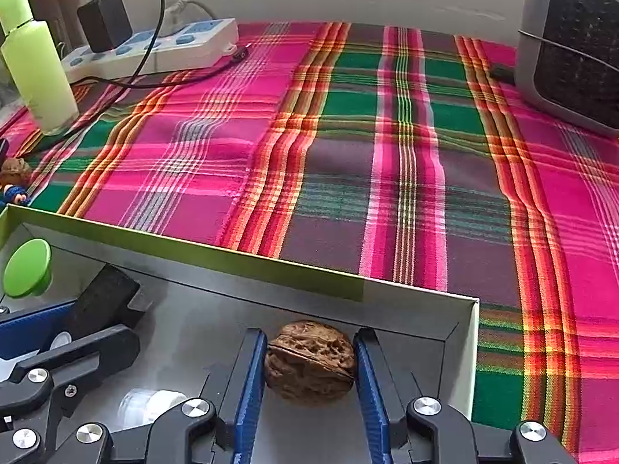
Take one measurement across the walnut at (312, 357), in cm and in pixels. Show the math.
Actual size ≈ 2.7 cm
Endpoints: (300, 403), (321, 324)
Apparent size = √((321 - 300)² + (403 - 324)²) = 82 px
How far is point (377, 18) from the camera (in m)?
0.388
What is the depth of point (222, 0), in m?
0.401
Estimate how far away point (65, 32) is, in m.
0.415
